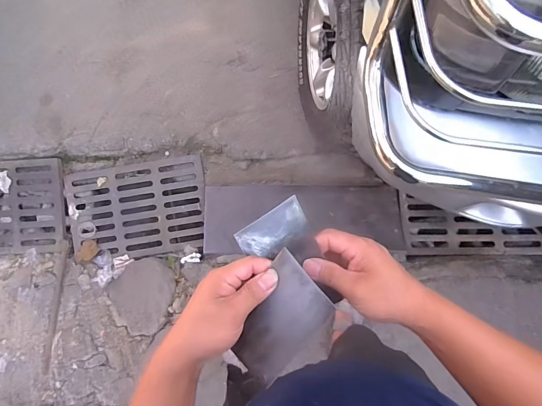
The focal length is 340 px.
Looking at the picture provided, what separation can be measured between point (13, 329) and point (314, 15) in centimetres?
172.6

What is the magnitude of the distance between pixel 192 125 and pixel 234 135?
0.652 ft

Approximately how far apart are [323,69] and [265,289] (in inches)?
46.06

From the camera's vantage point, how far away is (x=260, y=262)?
35.3cm

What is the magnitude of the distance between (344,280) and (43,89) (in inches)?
67.98

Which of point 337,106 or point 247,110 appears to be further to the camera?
point 247,110

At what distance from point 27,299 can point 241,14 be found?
164.1 centimetres

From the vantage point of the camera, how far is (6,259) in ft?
4.648

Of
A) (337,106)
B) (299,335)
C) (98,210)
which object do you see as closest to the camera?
(299,335)

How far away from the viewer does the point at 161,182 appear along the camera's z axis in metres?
1.516

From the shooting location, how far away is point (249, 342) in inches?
14.75

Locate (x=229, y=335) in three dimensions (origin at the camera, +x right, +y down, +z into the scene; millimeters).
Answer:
(-39, 123, 317)

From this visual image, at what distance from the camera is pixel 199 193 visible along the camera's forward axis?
1529 millimetres

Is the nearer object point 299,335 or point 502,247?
point 299,335

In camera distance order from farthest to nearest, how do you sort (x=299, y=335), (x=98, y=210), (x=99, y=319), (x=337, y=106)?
(x=98, y=210) > (x=99, y=319) > (x=337, y=106) > (x=299, y=335)

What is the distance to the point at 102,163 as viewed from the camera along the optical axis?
1.495 meters

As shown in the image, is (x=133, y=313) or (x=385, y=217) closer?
(x=133, y=313)

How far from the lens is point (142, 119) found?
1535 millimetres

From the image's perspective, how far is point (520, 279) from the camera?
1.460m

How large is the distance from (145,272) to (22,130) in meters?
0.856

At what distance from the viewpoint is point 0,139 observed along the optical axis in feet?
4.758

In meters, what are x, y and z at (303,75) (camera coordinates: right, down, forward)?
(0.138, -0.553, 1.499)

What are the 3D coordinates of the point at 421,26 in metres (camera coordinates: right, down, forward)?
(0.217, -0.257, 0.516)
